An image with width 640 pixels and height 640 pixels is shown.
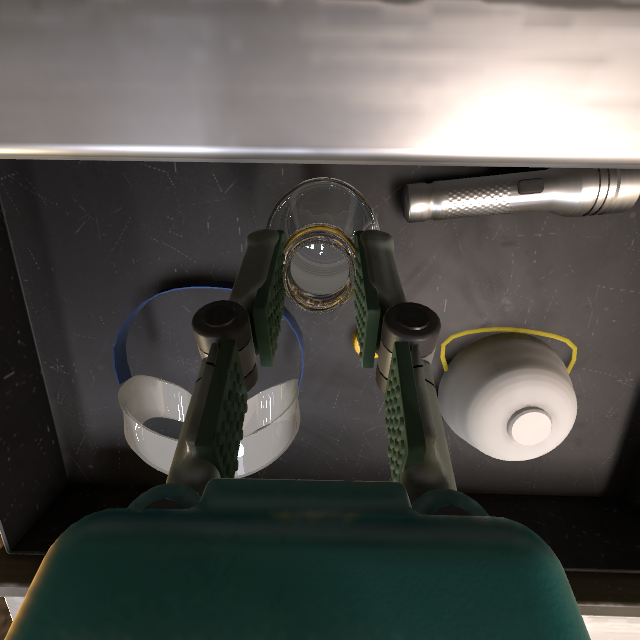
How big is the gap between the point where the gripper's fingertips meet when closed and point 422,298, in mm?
237

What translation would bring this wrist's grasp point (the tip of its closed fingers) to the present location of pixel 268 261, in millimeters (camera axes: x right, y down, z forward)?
(-16, -5, -13)

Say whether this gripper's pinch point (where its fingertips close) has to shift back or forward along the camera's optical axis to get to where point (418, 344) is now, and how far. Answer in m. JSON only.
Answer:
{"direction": "back", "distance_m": 0.037}

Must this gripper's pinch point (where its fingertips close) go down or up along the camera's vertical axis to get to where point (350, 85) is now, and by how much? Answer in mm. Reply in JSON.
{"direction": "up", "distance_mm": 41}

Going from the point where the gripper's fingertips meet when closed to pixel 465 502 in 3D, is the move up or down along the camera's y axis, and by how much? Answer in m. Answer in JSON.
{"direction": "down", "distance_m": 0.044}

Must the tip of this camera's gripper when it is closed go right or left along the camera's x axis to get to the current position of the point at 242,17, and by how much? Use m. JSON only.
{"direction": "left", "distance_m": 0.017}

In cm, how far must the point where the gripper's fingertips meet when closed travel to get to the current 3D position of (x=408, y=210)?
19.4

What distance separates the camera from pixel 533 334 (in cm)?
36.2

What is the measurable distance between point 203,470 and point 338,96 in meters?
0.088

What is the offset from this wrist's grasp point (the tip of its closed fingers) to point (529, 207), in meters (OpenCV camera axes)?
(0.159, -0.072, 0.161)

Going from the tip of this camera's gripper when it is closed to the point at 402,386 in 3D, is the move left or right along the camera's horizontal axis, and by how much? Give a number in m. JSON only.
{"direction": "right", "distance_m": 0.019}

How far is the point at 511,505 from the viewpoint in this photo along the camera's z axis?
41.0cm

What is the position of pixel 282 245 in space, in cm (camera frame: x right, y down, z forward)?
(-1.3, -2.5, 13.4)

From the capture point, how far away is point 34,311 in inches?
14.39

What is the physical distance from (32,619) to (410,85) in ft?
0.373

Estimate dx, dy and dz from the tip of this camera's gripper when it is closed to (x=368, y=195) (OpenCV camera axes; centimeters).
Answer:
(4.0, -9.0, 18.9)

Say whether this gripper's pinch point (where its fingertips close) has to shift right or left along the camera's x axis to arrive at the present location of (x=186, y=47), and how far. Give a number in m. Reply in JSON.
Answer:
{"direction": "left", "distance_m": 0.030}

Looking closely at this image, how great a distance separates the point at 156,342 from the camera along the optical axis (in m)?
0.373

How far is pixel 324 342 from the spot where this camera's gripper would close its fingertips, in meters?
0.236

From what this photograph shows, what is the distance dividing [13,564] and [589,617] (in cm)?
49.5
